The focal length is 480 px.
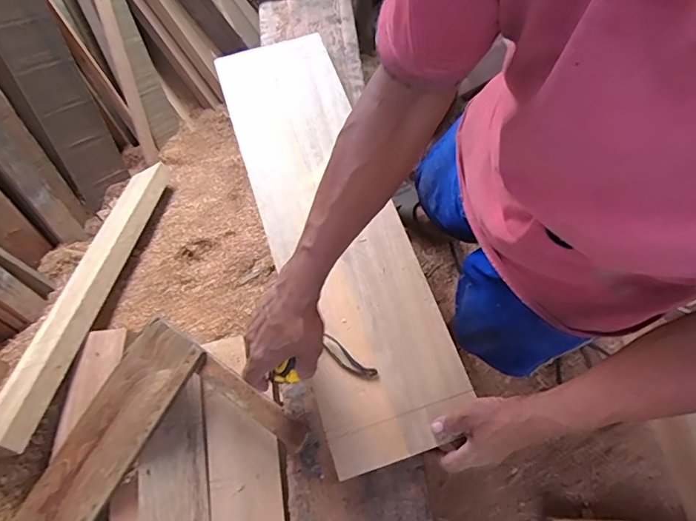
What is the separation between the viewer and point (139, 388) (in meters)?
0.695

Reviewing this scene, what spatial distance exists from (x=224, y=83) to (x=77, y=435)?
0.600m

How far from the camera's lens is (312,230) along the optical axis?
484 mm

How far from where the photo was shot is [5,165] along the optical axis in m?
0.921

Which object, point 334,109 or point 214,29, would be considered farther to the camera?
point 214,29

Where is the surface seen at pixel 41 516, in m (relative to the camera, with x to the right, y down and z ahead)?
(-0.438, 0.366, 0.680)

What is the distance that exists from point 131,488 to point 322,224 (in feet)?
1.764

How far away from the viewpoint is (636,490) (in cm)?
113.6

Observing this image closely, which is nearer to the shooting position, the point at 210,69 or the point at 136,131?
the point at 136,131

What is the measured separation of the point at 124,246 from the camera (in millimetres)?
952

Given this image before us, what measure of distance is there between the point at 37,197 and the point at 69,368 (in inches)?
15.30

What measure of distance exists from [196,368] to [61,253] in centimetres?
53.6

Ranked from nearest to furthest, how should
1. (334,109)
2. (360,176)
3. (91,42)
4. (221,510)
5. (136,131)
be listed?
(360,176) < (221,510) < (334,109) < (91,42) < (136,131)

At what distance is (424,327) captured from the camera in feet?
2.182

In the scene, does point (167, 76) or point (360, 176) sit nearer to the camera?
point (360, 176)

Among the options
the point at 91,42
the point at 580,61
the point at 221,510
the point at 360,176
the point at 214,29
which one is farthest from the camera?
the point at 214,29

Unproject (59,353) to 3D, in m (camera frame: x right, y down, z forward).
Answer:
(-0.477, 0.154, 0.787)

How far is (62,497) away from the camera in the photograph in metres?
0.681

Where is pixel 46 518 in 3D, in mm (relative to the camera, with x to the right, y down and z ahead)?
(-429, 367, 677)

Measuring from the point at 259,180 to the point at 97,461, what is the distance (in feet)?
1.547

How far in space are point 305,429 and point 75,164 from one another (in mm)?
827

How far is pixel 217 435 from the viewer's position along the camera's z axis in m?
0.697

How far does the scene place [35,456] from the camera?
2.592 feet
